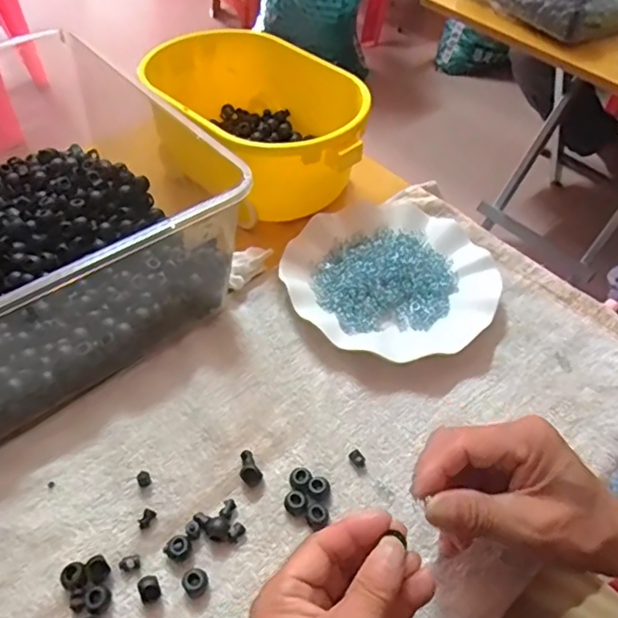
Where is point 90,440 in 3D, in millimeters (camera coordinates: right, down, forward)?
(-157, 95, 411)

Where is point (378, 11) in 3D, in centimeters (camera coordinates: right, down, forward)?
(22.9, -98.7, 189.1)

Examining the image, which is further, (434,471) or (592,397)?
(592,397)

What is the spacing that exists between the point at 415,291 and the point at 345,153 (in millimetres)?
135

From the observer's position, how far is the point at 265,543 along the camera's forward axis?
0.370 meters

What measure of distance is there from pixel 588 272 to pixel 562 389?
99.6 cm

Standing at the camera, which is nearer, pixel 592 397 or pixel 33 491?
pixel 33 491

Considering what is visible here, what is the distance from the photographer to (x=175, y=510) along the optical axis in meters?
0.382

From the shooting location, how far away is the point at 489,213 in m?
1.279

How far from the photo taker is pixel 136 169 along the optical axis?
2.049ft

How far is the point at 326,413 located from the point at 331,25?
138.0 centimetres

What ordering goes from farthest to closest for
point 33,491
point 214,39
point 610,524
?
point 214,39
point 33,491
point 610,524

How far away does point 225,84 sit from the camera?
65.3 centimetres

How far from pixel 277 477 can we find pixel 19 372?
0.194 m

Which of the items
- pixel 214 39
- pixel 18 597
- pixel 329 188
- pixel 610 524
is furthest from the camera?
pixel 214 39

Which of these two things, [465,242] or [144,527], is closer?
[144,527]

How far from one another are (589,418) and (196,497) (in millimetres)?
301

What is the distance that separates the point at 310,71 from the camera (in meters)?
0.600

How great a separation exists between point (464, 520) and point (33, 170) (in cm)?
48.1

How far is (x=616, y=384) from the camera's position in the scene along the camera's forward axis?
0.459 m

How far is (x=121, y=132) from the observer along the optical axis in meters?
0.599

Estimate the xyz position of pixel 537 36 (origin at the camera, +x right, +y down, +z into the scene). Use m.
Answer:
(0.346, -0.414, 0.865)

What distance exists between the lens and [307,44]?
159.7 centimetres
